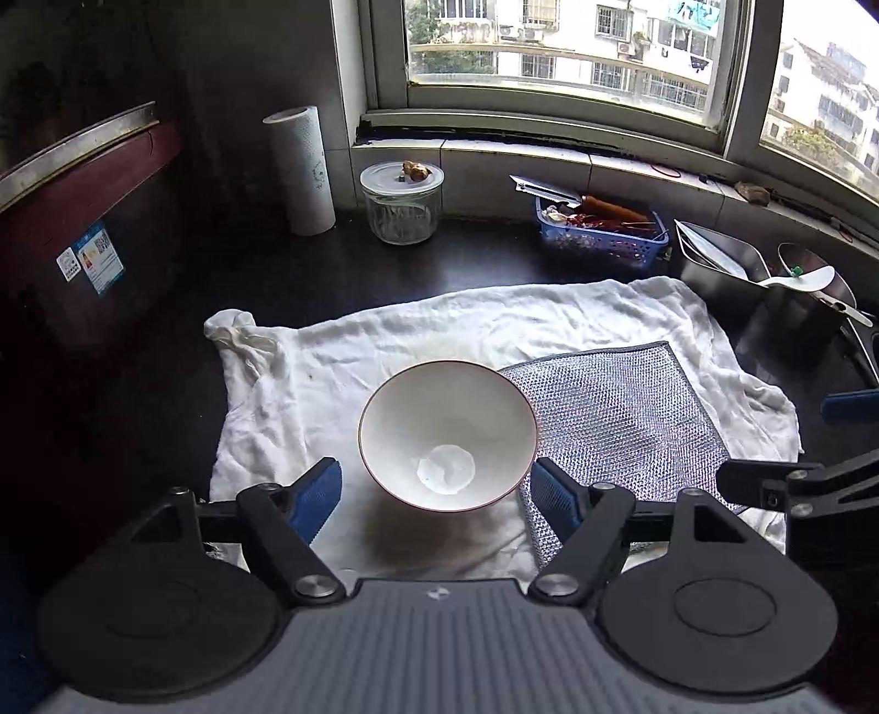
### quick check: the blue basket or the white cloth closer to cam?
The white cloth

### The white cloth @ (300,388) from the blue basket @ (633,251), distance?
40.0 cm

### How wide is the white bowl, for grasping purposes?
11.6 cm

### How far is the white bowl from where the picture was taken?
30.2 cm

